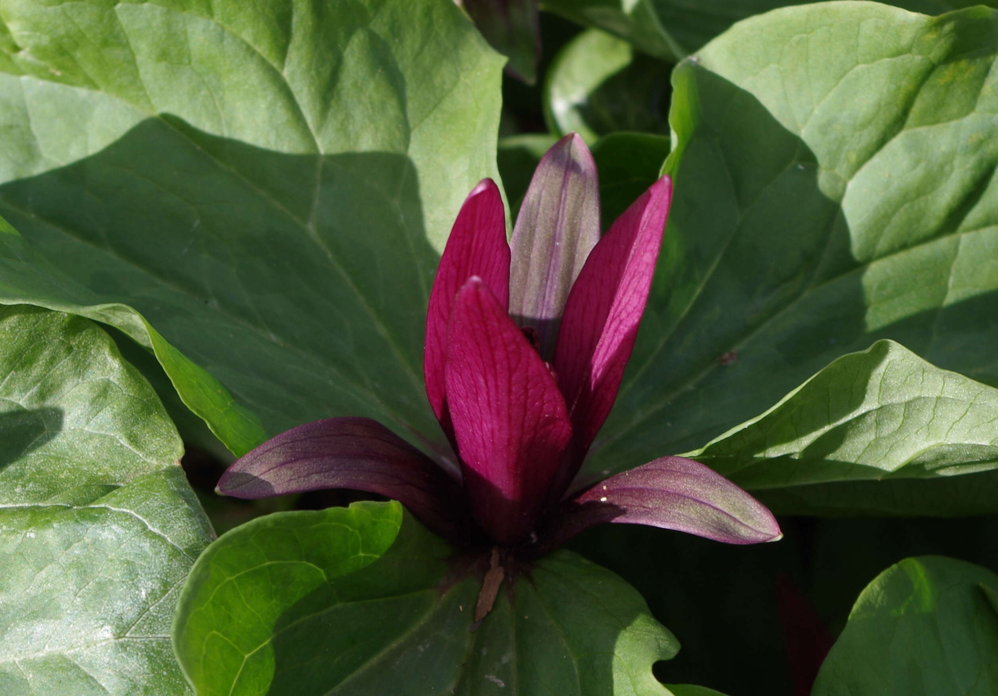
What is the Euclidean distance between the purple sepal at 351,470 and the green leaf at 401,614, in inches?
=> approx. 0.9 inches
From this vantage point, how far off is the dark purple petal at 608,314, in inches?
=> approx. 7.2 inches
